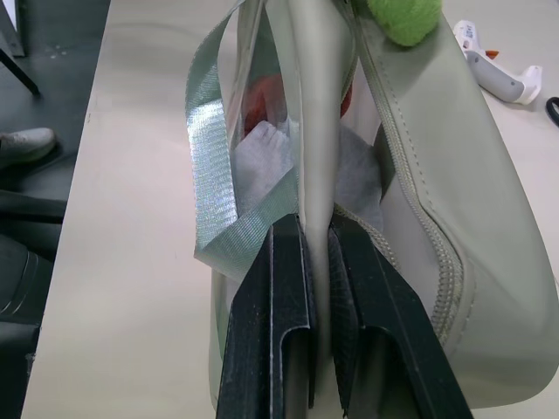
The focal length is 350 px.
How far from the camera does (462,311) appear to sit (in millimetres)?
78

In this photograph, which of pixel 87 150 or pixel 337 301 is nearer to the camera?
pixel 337 301

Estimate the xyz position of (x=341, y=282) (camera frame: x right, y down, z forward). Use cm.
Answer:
(1.3, 1.5, 6.9)

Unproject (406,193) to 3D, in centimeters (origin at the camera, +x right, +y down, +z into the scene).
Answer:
(3.7, -0.4, 9.7)

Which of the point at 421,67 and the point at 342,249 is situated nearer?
the point at 342,249

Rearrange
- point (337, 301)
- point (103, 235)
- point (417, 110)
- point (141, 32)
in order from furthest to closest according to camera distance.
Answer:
point (141, 32) > point (103, 235) > point (417, 110) > point (337, 301)

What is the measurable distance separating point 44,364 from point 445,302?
7.58 inches

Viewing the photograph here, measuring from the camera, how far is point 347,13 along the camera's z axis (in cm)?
10.8

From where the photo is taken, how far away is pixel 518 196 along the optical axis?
0.098 m

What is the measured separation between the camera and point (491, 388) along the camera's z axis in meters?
0.081

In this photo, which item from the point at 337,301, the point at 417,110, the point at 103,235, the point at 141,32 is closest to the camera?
the point at 337,301

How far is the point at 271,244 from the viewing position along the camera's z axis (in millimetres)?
73

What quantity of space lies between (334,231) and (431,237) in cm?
3.1

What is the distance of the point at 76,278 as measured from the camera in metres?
0.199

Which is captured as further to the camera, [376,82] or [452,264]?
[376,82]

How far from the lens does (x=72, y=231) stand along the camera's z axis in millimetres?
214

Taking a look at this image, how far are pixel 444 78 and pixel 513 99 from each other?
390 millimetres

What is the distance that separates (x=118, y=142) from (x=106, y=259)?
9.5cm

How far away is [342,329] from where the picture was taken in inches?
2.60

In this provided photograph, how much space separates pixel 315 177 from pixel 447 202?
0.039 m

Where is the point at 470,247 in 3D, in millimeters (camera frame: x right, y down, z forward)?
(49, 10, 86)

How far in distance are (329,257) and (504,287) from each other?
4.3 cm

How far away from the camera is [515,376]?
0.080 metres
